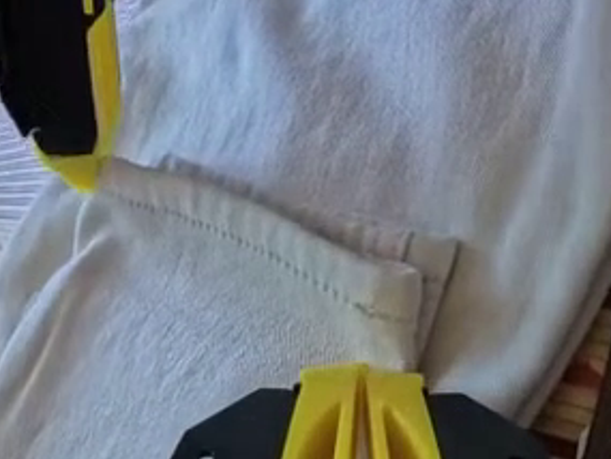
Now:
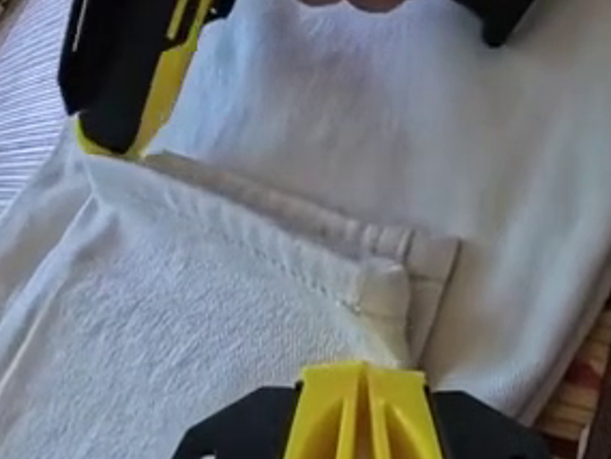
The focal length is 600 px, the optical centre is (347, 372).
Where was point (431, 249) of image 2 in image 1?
[430, 251]
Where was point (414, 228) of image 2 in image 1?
[413, 230]
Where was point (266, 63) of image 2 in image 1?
[269, 65]
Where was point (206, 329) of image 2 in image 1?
[214, 336]
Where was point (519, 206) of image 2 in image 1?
[517, 208]
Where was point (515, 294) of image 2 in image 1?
[512, 294]
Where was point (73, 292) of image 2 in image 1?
[89, 303]
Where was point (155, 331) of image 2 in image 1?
[166, 339]
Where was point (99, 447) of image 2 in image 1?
[116, 452]
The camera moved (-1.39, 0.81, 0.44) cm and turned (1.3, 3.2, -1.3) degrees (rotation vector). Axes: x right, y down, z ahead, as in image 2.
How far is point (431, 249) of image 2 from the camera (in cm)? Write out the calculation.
Same point in image 1: (430, 251)
Lens distortion: small
Without the rotation = (430, 251) rotated by (-1.3, -3.2, 1.3) degrees = (398, 267)
Shift in x = 398 − 431 = -33 px
Pixels from centre = 398 − 347 = 51 px
Depth = (focal length × move right − pixels from centre × move ahead) ÷ shift = (600 × (-1.39) − 51 × 0.44) ÷ (-33) = (-834 − 22.44) ÷ (-33) = -856.44 ÷ (-33) = 26.0 cm
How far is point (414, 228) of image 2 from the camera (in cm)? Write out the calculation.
Same point in image 1: (413, 230)
Lens distortion: small
Without the rotation = (413, 230) rotated by (-1.3, -3.2, 1.3) degrees = (382, 246)
Shift in x = 382 − 414 = -32 px
Pixels from centre = 382 − 347 = 35 px
Depth = (focal length × move right − pixels from centre × move ahead) ÷ shift = (600 × (-1.39) − 35 × 0.44) ÷ (-32) = (-834 − 15.4) ÷ (-32) = -849.4 ÷ (-32) = 26.5 cm
